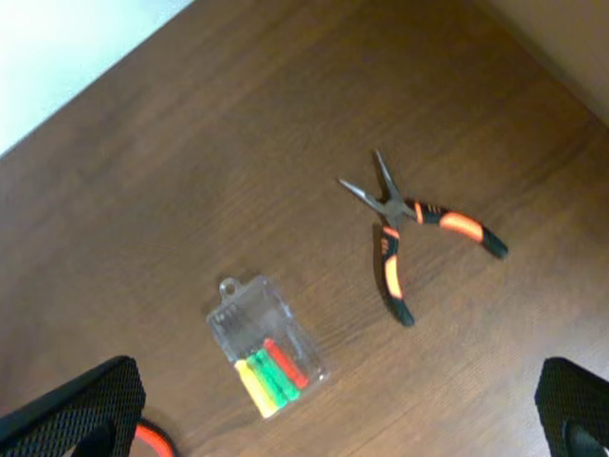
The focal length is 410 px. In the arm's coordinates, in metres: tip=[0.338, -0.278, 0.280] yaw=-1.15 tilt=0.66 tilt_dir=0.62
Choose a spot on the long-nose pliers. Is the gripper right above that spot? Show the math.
Long-nose pliers: pixel (392, 249)
Where the gripper would land: (385, 333)
Gap right in the picture ≈ 0.008 m
Gap up in the picture ≈ 0.074 m
Picture right, in the arm's axes = (cos(yaw), sin(yaw)) = (cos(-1.15), sin(-1.15)) = (0.408, -0.913)
Picture up, in the arm's axes = (-sin(yaw), cos(yaw)) = (0.913, 0.408)
Move = gap right · picture right + gap up · picture up = 0.008 · (0.408, -0.913) + 0.074 · (0.913, 0.408) = (0.071, 0.023) m
Goal = tip + move = (0.338, -0.278) + (0.071, 0.023) = (0.409, -0.255) m
Length of the move = √(0.071² + 0.023²) = 0.075 m
Lined up (within 0.02 m)? 0.075 ≥ 0.02, so no
